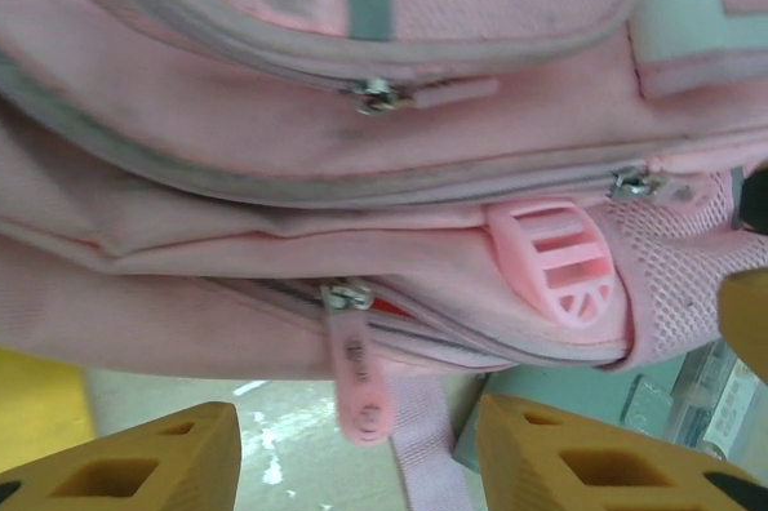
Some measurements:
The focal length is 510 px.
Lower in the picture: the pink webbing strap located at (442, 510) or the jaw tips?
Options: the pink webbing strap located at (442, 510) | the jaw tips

the pink webbing strap located at (442, 510)

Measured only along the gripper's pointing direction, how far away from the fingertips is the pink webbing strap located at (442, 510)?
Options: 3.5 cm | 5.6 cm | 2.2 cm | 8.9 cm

5.6 cm

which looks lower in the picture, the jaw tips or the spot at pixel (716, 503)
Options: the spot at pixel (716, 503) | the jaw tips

the spot at pixel (716, 503)

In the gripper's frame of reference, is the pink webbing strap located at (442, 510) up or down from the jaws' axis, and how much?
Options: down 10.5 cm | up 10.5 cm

down 10.5 cm

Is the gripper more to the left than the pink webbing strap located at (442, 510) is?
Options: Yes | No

Yes

